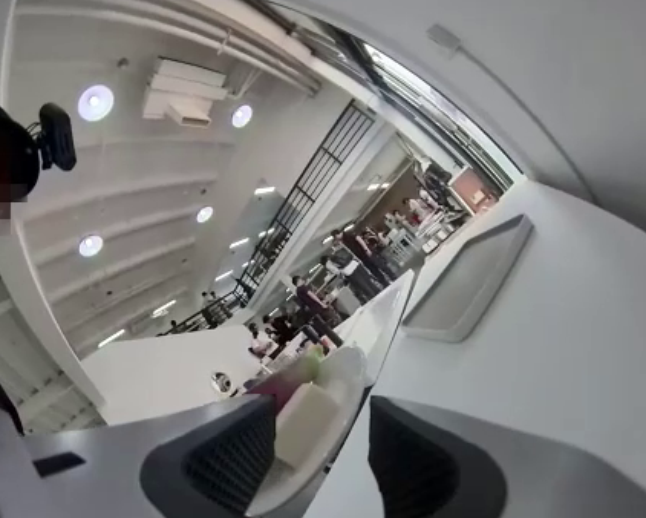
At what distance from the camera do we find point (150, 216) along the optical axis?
15.881 ft

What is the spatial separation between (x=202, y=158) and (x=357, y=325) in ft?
18.687

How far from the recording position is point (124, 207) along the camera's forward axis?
162.19 inches

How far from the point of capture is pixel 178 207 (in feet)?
17.899

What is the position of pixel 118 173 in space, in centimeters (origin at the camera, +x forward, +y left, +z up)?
(353.2, 391.6, 175.2)

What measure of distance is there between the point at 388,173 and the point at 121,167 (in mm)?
5933

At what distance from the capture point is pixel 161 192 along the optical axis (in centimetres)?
472.9

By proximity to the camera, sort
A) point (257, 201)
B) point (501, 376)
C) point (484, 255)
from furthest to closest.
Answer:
point (257, 201) > point (484, 255) > point (501, 376)

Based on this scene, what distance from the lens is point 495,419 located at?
198 millimetres

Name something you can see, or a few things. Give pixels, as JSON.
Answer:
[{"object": "plate", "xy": [313, 462]}]

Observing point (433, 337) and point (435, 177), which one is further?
point (435, 177)

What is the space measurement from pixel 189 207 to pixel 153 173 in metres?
1.583

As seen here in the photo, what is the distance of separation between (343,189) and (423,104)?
3.283 metres

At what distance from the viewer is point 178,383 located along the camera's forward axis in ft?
12.209

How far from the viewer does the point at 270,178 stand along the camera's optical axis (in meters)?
5.831

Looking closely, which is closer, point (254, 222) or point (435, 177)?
point (435, 177)

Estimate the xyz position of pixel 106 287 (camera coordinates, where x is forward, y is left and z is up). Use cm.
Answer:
(469.9, 567.3, -58.6)

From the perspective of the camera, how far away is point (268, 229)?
20.509 feet
